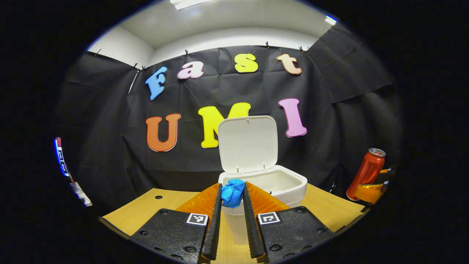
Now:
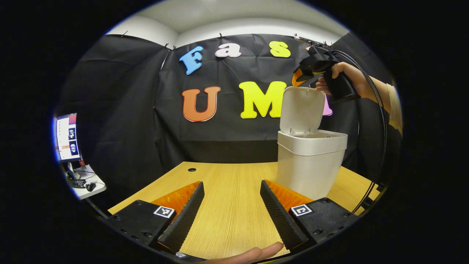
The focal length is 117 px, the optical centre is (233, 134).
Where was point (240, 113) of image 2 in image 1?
[201, 143]
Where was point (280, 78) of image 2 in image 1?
[244, 99]
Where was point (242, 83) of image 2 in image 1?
[201, 108]
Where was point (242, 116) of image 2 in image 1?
[203, 145]
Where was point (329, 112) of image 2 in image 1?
[303, 131]
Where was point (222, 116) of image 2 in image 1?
[184, 146]
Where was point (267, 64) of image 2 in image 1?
[230, 83]
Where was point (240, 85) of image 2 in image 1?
[200, 111]
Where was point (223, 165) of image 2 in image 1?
[188, 195]
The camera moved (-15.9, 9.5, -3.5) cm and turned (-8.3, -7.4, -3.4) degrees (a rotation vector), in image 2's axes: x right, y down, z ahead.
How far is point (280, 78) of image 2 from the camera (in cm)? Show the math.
Match in image 1: (244, 99)
Lens distortion: too large to triangulate
Estimated depth ≈ 72.1 cm
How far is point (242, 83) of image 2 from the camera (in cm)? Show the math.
Match in image 1: (201, 108)
Lens distortion: too large to triangulate
Estimated depth ≈ 74.1 cm
